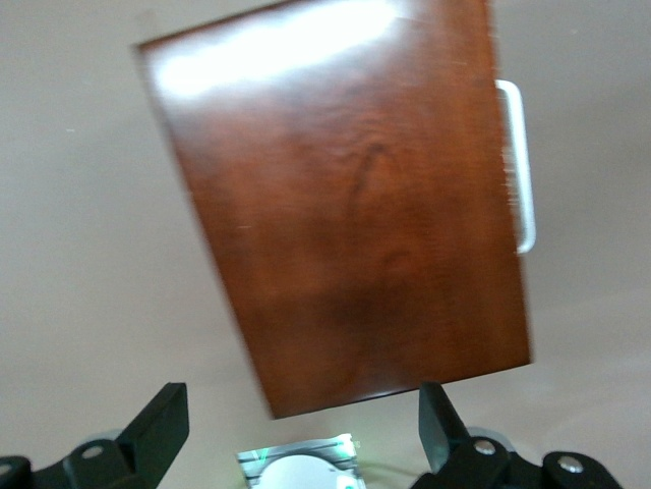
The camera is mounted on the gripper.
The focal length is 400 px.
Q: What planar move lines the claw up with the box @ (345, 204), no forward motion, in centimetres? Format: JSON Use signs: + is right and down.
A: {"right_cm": 2.3, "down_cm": -8.4}
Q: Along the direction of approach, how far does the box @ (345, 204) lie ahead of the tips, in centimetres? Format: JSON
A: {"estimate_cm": 16.3}
